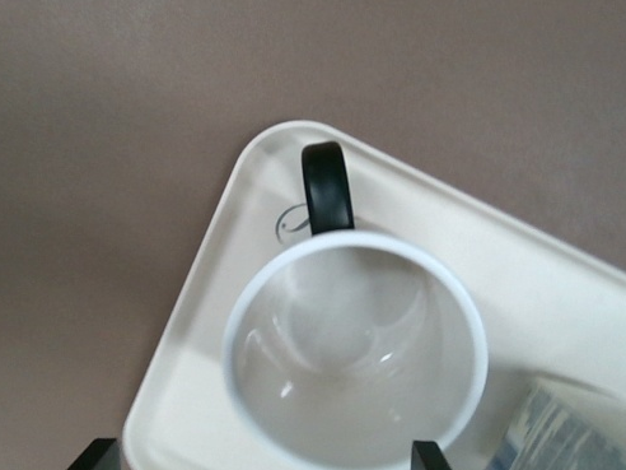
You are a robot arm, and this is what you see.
> If you scatter-plot the objects' pixel coordinates on matplotlib's default y-up axes without inverting them, which of the cup or the shiny black handle is plotted higher?
The cup.
> Pulled directly away from the camera, would the shiny black handle lead the way ahead of the cup?
No.
> In the camera's view, shifting the gripper which way, right or left, would narrow the sideways gap to the cup?
Right.
